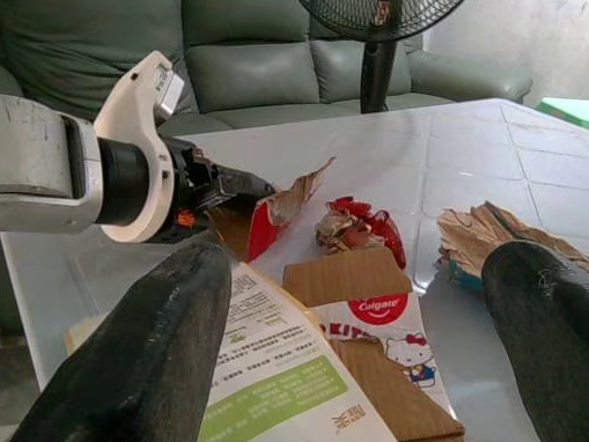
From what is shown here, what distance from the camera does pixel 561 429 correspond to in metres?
0.071

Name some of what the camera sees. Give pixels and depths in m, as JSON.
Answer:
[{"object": "flattened Colgate box", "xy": [354, 293], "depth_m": 0.267}]

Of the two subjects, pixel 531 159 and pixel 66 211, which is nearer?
pixel 66 211

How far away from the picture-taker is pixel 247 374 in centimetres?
20.7

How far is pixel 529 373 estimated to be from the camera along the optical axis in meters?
0.081

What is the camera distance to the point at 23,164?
21.8cm

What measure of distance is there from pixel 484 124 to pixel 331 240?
0.465 metres

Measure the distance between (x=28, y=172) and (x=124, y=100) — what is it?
0.317 ft

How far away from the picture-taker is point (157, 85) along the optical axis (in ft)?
0.996

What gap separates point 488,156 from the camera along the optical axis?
0.560 metres

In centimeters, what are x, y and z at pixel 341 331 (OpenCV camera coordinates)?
(2.6, 6.0, 25.2)

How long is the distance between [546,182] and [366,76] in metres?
0.512

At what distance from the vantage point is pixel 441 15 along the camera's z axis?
74.6 centimetres

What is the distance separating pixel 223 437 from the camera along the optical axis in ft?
0.594

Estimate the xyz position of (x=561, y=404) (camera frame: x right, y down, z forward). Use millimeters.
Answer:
(42, 29, 70)

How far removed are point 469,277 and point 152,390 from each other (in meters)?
0.263

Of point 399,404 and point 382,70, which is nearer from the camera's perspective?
point 399,404
